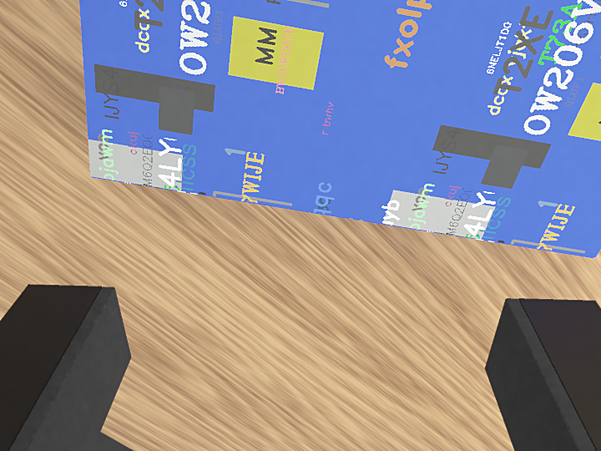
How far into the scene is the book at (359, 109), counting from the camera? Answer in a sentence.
Relative to the camera, the book at (359, 109) sits at a depth of 18.8 centimetres.
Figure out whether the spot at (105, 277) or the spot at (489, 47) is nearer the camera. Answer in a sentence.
Of the spot at (489, 47) and the spot at (105, 277), the camera is closer to the spot at (489, 47).
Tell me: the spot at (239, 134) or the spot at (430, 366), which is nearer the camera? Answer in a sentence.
For the spot at (239, 134) versus the spot at (430, 366), closer to the camera is the spot at (239, 134).
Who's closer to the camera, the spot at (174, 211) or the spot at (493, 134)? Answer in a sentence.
When the spot at (174, 211) and the spot at (493, 134) are compared by distance to the camera, the closer is the spot at (493, 134).
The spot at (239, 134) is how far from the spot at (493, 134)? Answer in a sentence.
The spot at (493, 134) and the spot at (239, 134) sit about 9.7 centimetres from each other.
